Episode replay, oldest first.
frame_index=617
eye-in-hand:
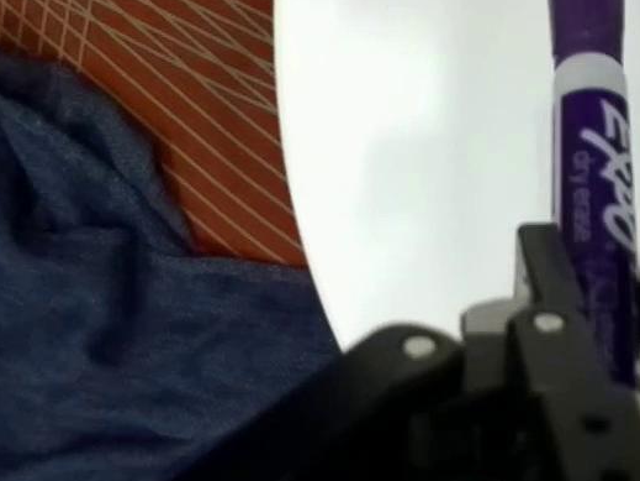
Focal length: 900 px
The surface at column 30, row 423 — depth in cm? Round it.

roughly 70 cm

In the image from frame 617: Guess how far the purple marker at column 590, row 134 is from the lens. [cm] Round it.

roughly 18 cm

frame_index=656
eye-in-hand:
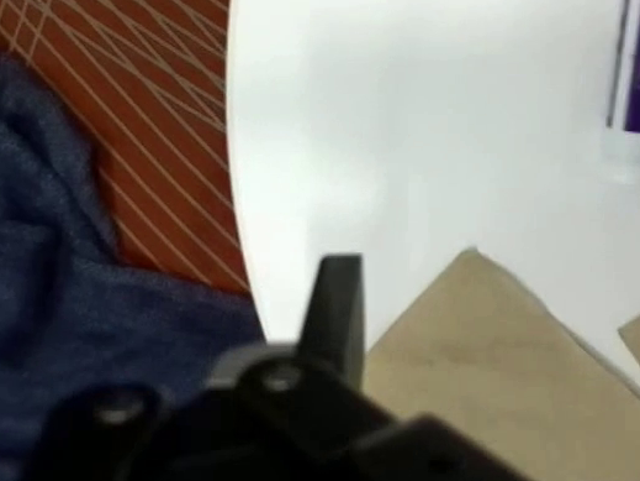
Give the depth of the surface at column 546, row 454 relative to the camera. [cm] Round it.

roughly 35 cm

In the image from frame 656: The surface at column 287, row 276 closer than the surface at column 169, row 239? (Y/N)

Y

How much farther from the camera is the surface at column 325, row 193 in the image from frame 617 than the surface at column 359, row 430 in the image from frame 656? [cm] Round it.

23 cm

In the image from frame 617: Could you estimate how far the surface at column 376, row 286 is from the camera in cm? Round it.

roughly 34 cm

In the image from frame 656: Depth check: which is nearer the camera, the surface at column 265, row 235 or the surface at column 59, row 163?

the surface at column 265, row 235

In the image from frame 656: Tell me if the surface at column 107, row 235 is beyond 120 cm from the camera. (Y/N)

N

